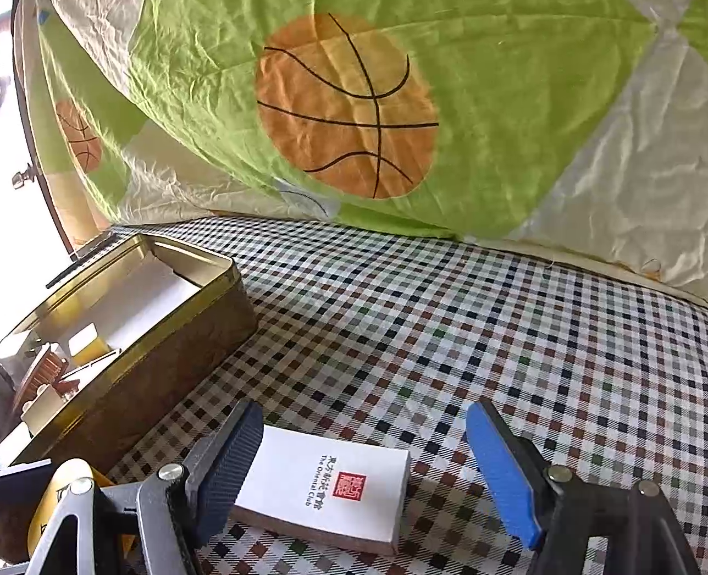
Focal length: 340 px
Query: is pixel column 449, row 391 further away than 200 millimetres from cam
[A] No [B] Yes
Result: [A] No
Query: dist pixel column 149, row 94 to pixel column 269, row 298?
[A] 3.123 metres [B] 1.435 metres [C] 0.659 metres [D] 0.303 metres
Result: [D] 0.303 metres
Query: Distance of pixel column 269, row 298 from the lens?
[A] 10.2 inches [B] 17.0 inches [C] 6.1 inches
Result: [A] 10.2 inches
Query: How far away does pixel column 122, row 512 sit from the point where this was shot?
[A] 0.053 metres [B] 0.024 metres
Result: [A] 0.053 metres
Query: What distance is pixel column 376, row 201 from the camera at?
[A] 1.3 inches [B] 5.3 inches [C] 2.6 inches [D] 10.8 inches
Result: [D] 10.8 inches
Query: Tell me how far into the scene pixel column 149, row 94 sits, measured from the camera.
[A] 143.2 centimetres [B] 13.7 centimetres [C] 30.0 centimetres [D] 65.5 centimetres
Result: [C] 30.0 centimetres
